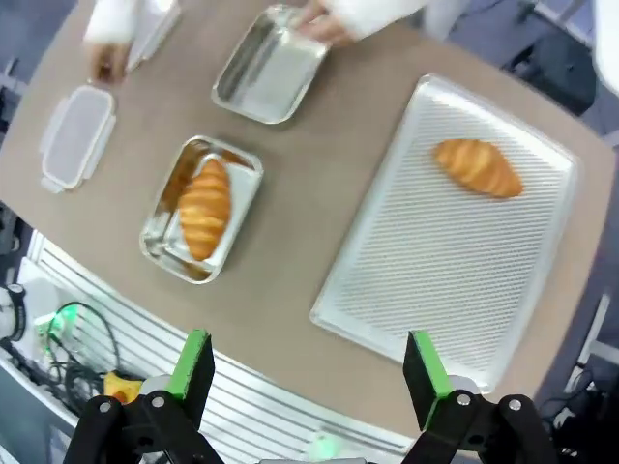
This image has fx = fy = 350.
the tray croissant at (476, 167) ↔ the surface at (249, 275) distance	356 mm.
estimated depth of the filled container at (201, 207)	468 mm.
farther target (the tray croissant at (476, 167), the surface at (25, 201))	The surface at (25, 201).
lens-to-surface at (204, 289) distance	506 mm.
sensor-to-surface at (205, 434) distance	640 mm.
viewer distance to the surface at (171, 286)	511 mm.
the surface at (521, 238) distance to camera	467 mm.
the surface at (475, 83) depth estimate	479 mm.
